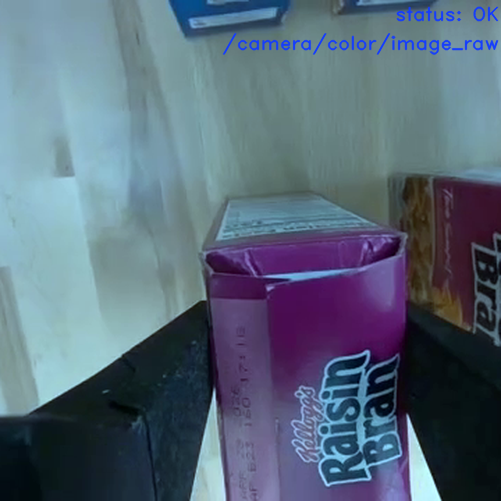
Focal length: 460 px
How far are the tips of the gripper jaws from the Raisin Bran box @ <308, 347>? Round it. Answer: Looks like 2 cm.
